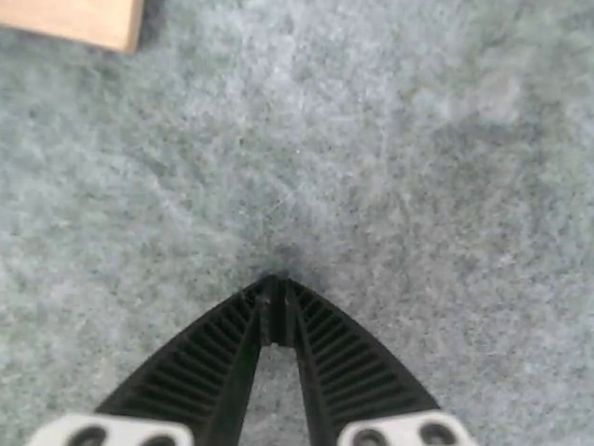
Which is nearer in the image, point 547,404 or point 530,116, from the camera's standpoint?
point 530,116

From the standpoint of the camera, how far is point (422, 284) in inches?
4.81

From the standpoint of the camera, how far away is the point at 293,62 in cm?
10.6

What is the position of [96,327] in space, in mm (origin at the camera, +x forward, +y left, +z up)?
(118, 55, -29)

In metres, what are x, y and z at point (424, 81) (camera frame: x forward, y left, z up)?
(0.109, -0.033, 0.036)

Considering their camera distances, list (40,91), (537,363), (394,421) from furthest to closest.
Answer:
(537,363) > (40,91) > (394,421)

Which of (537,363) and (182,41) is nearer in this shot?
(182,41)

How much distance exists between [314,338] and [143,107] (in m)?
0.07

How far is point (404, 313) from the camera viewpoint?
0.407 ft

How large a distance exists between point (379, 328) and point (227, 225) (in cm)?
5.4

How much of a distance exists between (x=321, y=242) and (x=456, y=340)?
5.3 centimetres

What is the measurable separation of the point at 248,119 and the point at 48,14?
1.85 inches

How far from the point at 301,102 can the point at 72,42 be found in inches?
2.17

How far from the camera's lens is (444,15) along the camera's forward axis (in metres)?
0.10

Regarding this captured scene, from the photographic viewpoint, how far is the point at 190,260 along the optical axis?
11.5cm

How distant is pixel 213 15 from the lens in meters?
0.10

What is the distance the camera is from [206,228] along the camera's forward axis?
0.373ft

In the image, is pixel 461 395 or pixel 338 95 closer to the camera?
pixel 338 95

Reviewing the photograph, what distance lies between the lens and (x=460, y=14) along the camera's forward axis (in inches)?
4.15

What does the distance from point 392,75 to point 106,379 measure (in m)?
0.11

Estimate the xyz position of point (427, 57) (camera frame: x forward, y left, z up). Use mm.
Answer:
(107, -33, 42)

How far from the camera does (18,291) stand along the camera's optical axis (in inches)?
4.50

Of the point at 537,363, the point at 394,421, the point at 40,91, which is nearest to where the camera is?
the point at 394,421
